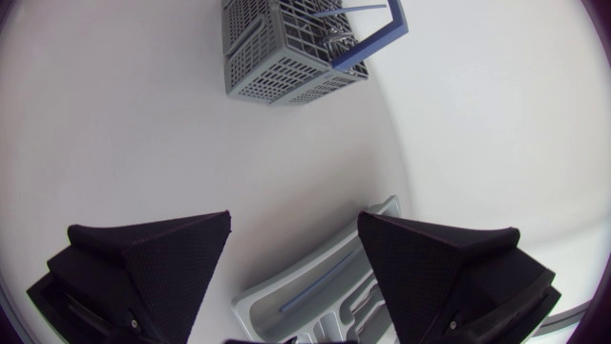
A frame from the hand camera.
Find the distance between the spot at column 431, row 195 and the camera.
Approx. 58.6cm
How far off is the spot at column 221, row 19 from whoever took this picture?
Approx. 26.0cm
For this photo, is the spot at column 229, row 274 or the spot at column 385, row 243 closer to the camera?
The spot at column 385, row 243
Looking at this photo, is the spot at column 404, row 235 or the spot at column 359, row 53 farther from where the picture was taken?
The spot at column 359, row 53
